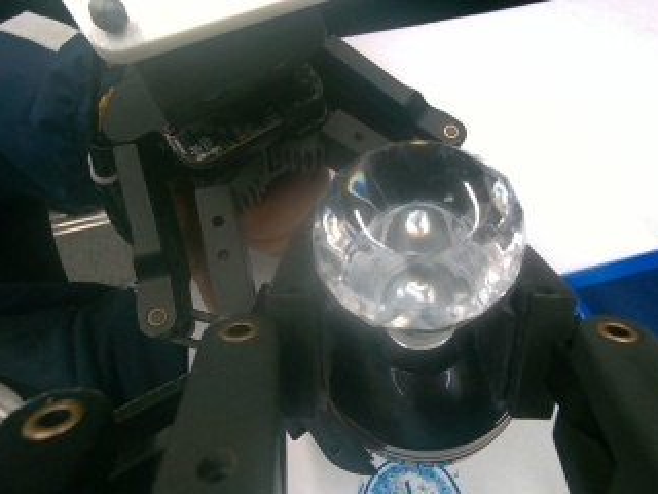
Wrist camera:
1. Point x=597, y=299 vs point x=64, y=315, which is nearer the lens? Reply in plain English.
The nearer one is point x=597, y=299.
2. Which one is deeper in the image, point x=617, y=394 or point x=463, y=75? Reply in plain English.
Point x=463, y=75 sits farther back.
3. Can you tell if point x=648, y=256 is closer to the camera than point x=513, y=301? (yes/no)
No
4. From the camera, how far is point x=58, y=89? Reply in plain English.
That's 220 millimeters.
